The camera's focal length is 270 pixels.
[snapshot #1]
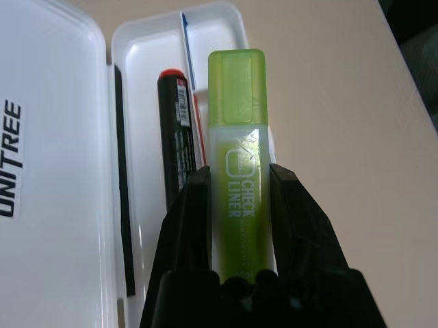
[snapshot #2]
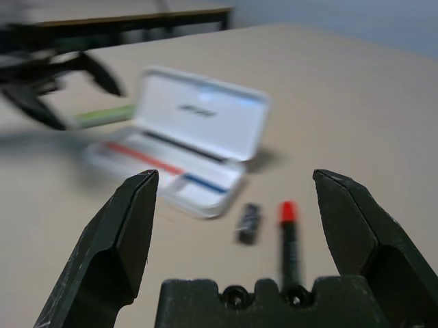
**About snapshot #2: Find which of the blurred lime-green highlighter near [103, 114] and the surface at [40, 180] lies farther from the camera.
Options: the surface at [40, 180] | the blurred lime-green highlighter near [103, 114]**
the blurred lime-green highlighter near [103, 114]

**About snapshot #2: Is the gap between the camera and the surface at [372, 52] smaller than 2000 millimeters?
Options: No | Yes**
Yes

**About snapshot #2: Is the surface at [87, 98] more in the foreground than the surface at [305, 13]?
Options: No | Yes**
Yes

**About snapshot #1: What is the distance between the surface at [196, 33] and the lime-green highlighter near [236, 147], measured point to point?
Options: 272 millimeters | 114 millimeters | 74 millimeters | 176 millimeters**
114 millimeters

